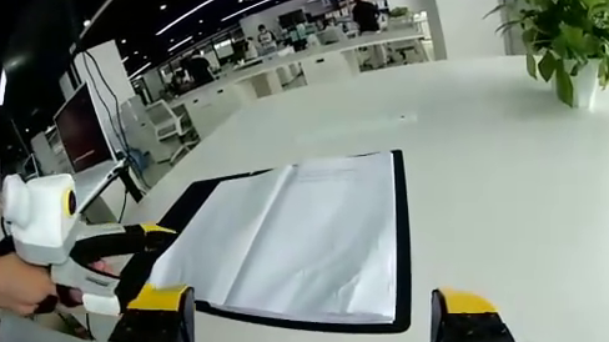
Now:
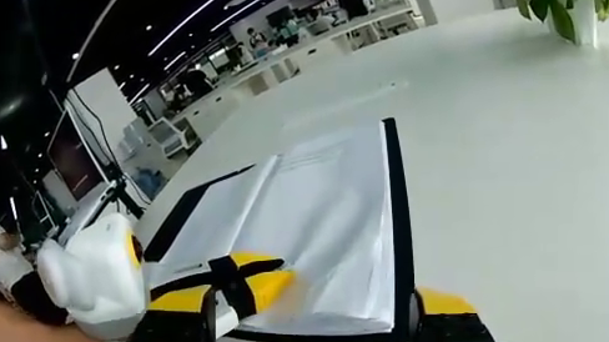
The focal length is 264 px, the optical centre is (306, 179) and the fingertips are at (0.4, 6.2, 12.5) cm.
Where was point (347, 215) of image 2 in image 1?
[357, 230]
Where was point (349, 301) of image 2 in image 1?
[357, 297]
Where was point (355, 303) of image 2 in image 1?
[362, 299]
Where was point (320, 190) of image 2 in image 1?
[332, 205]
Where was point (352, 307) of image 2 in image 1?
[360, 302]
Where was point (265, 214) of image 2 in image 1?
[281, 218]
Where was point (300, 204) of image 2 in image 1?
[314, 214]
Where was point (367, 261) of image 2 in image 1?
[374, 268]
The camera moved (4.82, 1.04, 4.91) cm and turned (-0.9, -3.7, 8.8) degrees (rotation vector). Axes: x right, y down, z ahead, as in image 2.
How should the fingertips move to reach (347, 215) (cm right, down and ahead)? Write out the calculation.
In image 1: (357, 230)
Lens distortion: small
With the camera's turn undone = (357, 230) rotated by (0.9, 3.7, -8.8) degrees = (382, 217)
Disparity in x = 382 - 347 = 35 px
Pixels from centre = 382 - 306 = 76 px
Depth = (focal length × move right - pixels from centre × move ahead) / disparity = (264 × 4.82 - 76 × 4.91) / 35 = (1272.48 - 373.16) / 35 = 899.32 / 35 = 25.7 cm
Right of the camera ≈ 4.1 cm
Down from the camera ≈ 3.6 cm
From the fingertips = (right, down, depth) - fingertips = (4.1, 3.6, 25.7) - (0.4, 6.2, 12.5) = (3.7, -2.6, 13.2) cm
Between the fingers? no
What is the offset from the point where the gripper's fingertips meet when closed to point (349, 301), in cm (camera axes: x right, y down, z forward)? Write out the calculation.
In image 1: (357, 297)
Lens distortion: too large to triangulate
Depth ≈ 17.1 cm
Right of the camera ≈ 3.0 cm
Down from the camera ≈ 8.7 cm
From the fingertips = (right, down, depth) - fingertips = (3.0, 8.7, 17.1) - (0.4, 6.2, 12.5) = (2.6, 2.5, 4.6) cm
Between the fingers? no
